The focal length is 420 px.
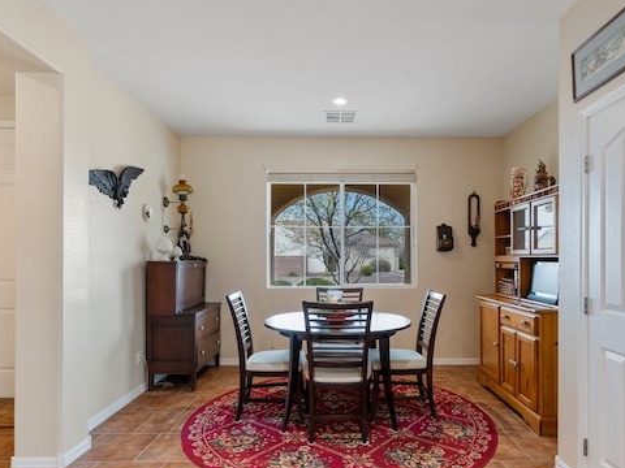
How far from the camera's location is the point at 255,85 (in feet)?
11.5

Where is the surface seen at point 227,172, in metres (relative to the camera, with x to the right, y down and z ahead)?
(-0.99, -0.72, 5.04)

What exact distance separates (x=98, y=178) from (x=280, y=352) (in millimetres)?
1928

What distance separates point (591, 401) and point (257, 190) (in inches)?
152

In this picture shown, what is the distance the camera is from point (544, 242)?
3.32m

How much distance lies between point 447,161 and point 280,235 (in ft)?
7.15

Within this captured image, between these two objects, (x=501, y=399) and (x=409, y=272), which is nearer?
(x=501, y=399)

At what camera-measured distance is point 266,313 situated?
4935 mm

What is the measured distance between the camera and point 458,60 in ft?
9.83

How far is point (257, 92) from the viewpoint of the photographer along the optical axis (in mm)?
3682

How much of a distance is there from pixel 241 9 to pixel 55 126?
1299 millimetres

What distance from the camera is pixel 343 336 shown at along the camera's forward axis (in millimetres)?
2823

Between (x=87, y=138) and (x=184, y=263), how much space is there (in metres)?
1.60

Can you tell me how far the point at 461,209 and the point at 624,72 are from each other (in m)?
3.05

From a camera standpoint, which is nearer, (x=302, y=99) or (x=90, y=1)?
(x=90, y=1)

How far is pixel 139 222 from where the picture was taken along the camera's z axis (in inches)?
158

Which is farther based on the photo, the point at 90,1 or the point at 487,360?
the point at 487,360

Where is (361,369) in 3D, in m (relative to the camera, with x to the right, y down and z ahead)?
(0.34, 0.94, 2.87)

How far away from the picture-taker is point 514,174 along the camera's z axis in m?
3.99

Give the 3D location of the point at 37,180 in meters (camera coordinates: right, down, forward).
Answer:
(-1.62, -0.32, 2.60)

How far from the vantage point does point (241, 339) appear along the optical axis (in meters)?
3.22

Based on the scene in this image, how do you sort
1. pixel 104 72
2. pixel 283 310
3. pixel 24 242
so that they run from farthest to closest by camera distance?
pixel 283 310 → pixel 104 72 → pixel 24 242

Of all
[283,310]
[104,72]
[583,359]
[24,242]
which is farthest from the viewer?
[283,310]
